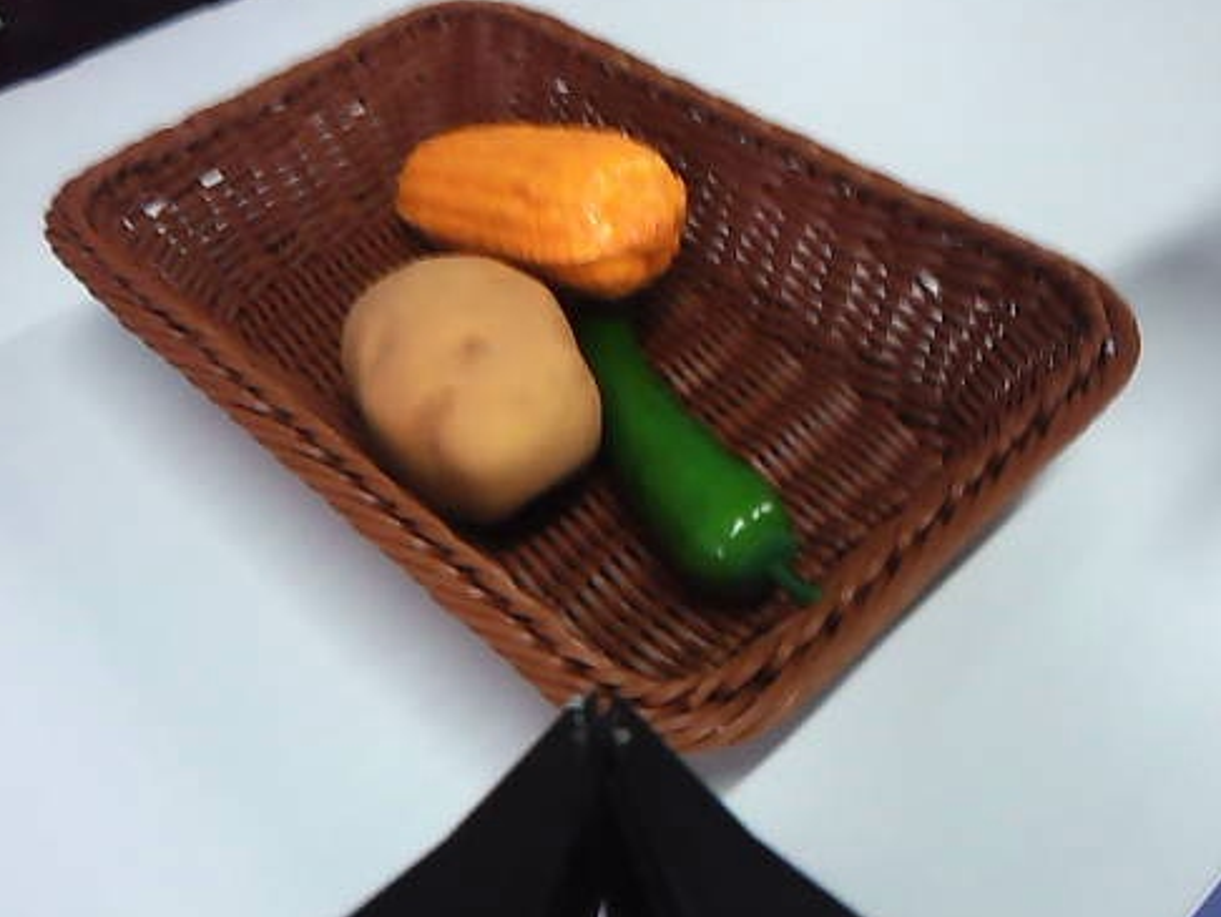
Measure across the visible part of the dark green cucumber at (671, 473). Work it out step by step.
Actual span ≈ 3.0 cm
Edge pixels: (634, 507), (715, 436)
Span in pixels = √((715 − 634)² + (507 − 436)²) = 108 px
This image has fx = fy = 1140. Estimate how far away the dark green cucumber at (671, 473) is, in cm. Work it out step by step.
Distance from the camera = focal length × actual span ÷ span in pixels = 1140 × 3.0 ÷ 108 = 31.7 cm
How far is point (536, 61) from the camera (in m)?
0.431
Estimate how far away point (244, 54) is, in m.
0.554
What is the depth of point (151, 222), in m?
0.384
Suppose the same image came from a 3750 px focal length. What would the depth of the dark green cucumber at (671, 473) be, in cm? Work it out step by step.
Distance from the camera = focal length × actual span ÷ span in pixels = 3750 × 3.0 ÷ 108 = 104.2 cm
